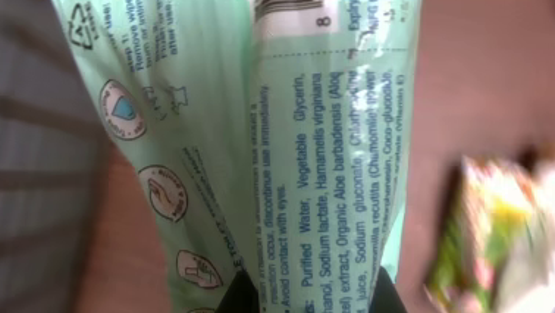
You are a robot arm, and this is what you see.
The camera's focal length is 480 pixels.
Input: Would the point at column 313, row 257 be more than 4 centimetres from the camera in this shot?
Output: yes
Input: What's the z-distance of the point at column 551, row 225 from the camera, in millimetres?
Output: 387 millimetres
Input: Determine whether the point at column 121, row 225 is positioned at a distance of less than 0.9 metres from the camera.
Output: yes
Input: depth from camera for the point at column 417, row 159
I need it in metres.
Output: 0.442 metres
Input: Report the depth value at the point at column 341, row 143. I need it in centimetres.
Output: 7.4 centimetres
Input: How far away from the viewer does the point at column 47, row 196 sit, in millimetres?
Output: 416 millimetres
